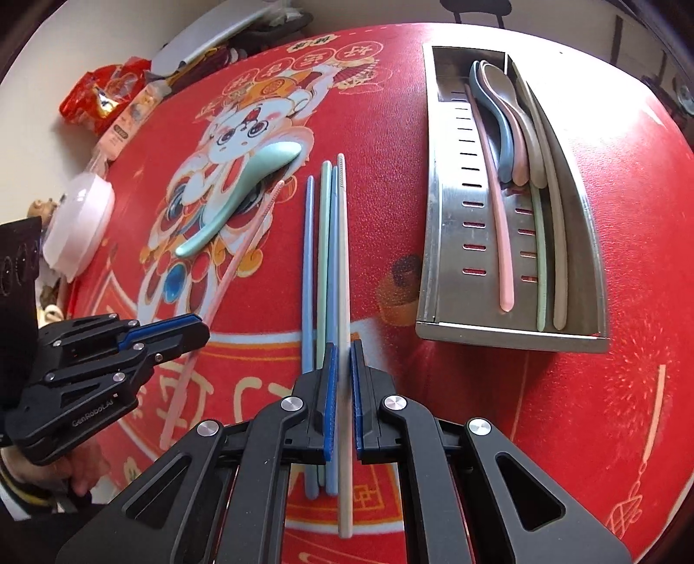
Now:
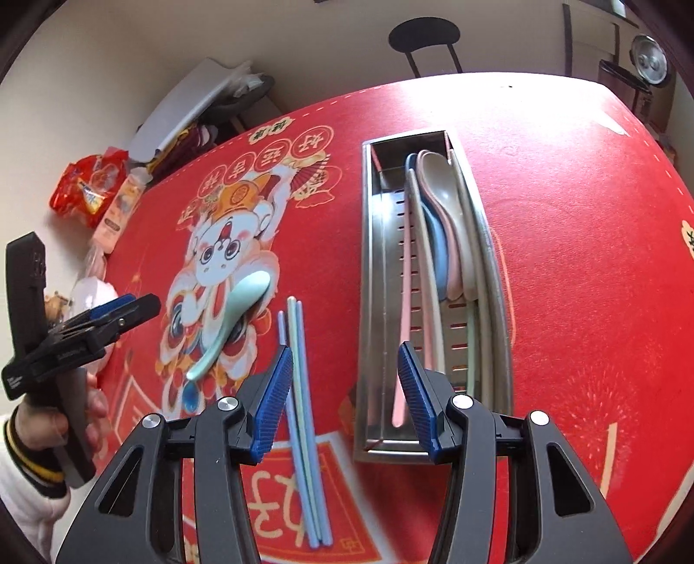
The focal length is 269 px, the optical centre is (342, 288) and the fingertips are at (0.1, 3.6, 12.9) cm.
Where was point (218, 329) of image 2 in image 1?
[226, 200]
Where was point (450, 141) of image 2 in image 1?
[511, 60]
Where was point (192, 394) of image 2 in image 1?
[177, 278]
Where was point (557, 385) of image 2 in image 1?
[619, 301]
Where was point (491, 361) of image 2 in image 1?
[565, 248]
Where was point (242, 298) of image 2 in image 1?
[264, 161]
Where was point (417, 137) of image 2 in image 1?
[477, 51]
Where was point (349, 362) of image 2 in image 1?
[395, 231]
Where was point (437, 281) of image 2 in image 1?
[500, 164]
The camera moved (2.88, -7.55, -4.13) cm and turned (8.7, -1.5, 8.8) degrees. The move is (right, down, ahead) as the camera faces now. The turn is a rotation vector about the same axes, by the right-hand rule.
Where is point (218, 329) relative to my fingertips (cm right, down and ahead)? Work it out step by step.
Same point in image 1: (226, 200)
Lens distortion: too large to triangulate
Depth by eye ≈ 28.0 cm
Right of the camera ≈ -14.1 cm
Down from the camera ≈ 4.6 cm
Offset = (right, down, depth) - fingertips = (-14.1, 4.6, 28.0) - (0.1, 3.6, 12.9) = (-14.2, 1.0, 15.1) cm
Between the fingers? no
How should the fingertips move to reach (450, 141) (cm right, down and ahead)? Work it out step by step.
Same point in image 1: (511, 60)
Lens distortion: too large to triangulate
Depth by eye ≈ 21.1 cm
Right of the camera ≈ 10.2 cm
Down from the camera ≈ -13.9 cm
Offset = (right, down, depth) - fingertips = (10.2, -13.9, 21.1) - (0.1, 3.6, 12.9) = (10.1, -17.5, 8.2) cm
Between the fingers? no
